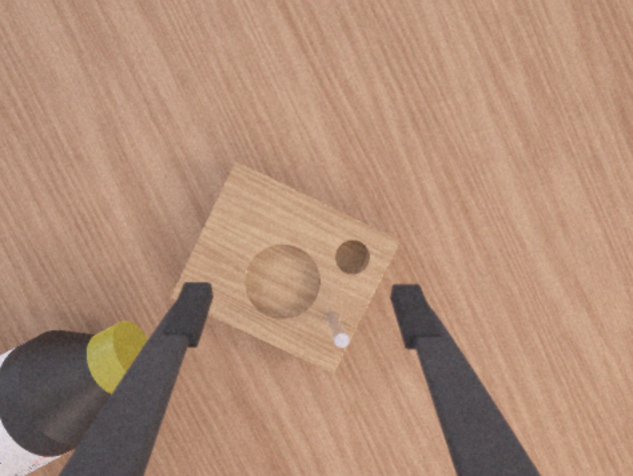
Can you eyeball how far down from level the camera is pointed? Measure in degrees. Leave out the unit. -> 84
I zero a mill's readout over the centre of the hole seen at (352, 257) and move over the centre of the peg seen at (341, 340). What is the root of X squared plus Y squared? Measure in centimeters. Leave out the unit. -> 3.1
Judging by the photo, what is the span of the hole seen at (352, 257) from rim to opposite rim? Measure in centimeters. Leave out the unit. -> 1.7
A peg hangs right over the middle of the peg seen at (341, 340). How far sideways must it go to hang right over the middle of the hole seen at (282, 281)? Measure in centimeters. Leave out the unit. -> 3.1
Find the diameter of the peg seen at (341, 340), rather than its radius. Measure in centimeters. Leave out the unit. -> 0.6
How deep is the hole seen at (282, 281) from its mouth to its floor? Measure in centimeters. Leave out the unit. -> 0.5
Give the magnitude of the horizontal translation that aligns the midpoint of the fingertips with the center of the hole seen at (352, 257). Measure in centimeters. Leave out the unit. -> 2.7
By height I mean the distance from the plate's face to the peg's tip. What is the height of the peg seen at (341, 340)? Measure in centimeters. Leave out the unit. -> 3.3
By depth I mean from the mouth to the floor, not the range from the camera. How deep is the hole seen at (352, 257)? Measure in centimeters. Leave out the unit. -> 0.9
